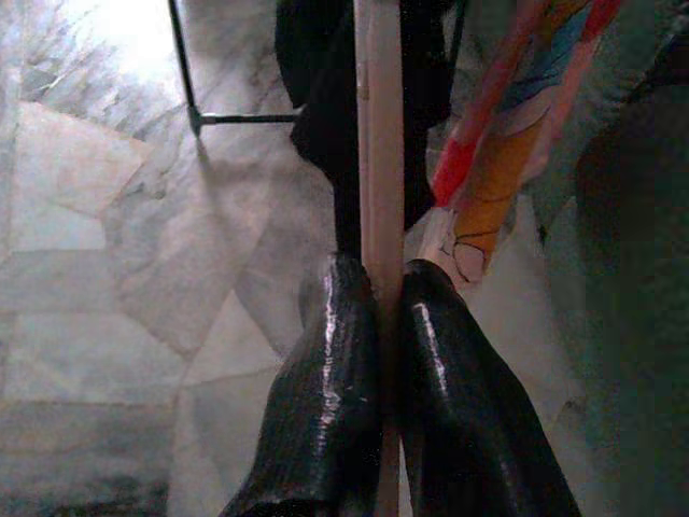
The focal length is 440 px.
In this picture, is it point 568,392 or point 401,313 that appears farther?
point 568,392

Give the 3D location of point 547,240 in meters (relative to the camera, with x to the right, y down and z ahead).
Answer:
(0.397, -0.028, 0.856)

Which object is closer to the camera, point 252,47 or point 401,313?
point 401,313

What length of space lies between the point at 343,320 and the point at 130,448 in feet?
2.468

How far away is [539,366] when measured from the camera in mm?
807

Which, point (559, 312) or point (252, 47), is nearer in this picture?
point (559, 312)

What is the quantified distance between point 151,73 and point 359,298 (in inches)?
45.55

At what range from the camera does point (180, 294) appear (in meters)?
0.791

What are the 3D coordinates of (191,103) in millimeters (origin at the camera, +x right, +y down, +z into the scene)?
(-319, -313, 903)

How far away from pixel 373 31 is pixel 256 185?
2.820 ft

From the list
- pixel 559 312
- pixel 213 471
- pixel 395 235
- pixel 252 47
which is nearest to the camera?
pixel 395 235

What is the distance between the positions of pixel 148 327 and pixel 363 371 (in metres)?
0.787

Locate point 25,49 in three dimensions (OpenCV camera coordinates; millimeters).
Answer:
(-758, -489, 1036)

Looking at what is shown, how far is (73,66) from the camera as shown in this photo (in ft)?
3.361

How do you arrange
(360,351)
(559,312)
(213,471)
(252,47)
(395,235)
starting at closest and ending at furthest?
(360,351) → (395,235) → (213,471) → (559,312) → (252,47)

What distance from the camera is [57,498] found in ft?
2.096

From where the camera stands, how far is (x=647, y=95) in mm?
538

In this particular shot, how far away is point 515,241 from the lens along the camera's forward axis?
0.909m

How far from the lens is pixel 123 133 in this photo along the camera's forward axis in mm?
945

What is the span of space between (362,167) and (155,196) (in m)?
0.886

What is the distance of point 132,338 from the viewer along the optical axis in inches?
29.48

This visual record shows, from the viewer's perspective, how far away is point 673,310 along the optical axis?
20.19 inches

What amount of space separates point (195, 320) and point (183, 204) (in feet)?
0.812
